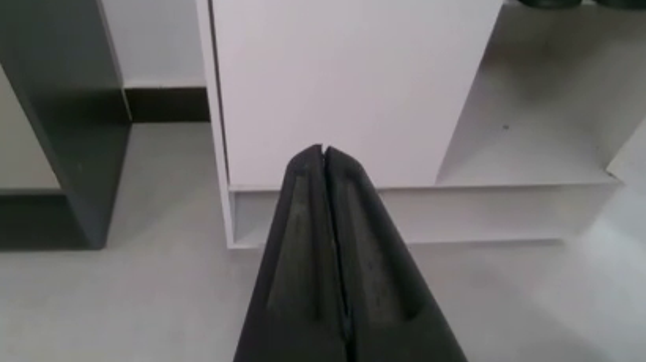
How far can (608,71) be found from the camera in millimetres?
491

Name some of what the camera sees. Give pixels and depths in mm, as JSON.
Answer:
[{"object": "floor", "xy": [16, 337], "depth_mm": 460}]

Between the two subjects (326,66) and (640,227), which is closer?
(326,66)

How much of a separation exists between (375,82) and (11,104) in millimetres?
266

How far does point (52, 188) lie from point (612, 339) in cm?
54.3

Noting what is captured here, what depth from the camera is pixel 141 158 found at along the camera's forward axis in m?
0.598

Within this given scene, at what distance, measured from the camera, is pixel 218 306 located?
497mm

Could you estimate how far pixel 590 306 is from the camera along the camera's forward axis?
53.6 centimetres

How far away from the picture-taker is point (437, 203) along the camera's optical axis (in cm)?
54.7

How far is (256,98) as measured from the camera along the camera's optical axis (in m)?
0.373

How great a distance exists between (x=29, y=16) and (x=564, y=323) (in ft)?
1.788

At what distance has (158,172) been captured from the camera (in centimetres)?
58.6

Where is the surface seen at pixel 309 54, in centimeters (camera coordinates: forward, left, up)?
(34.7, 1.0, 8.5)

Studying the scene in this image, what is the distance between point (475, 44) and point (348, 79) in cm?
8.6

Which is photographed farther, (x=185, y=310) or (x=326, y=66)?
(x=185, y=310)

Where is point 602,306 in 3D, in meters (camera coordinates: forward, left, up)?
(0.537, -0.279, -0.126)

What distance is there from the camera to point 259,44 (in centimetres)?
33.9
